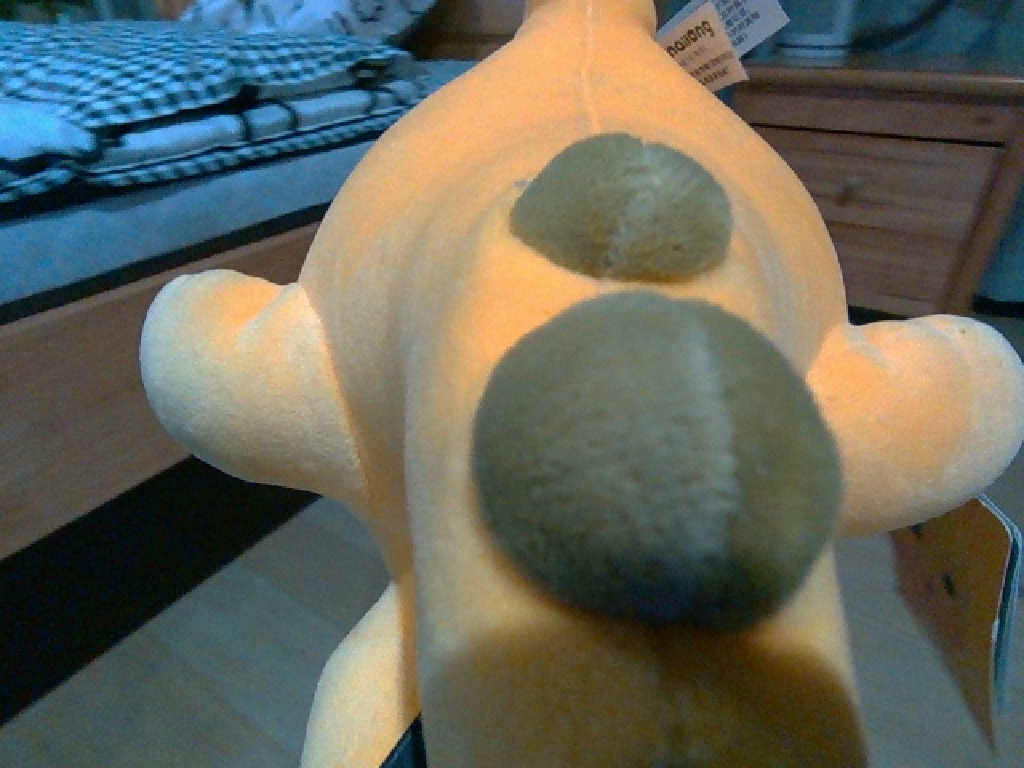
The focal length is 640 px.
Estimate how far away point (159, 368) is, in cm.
11.7
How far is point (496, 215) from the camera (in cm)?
7.1
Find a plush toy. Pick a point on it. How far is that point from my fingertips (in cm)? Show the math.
Where the fingertips would meet: pixel (561, 533), depth ≈ 10.0 cm
Plush toy: pixel (560, 348), depth ≈ 5.4 cm
Ahead = object depth - fingertip depth = 5.4 - 10.0 = -4.6 cm
Right of the fingertips ≈ -0.4 cm
Down from the fingertips ≈ -2.6 cm
Total distance = √(ahead² + right² + down²) = √((-4.6)² + (-0.4)² + (-2.6)²) = 5.3 cm
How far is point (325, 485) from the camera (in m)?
0.120
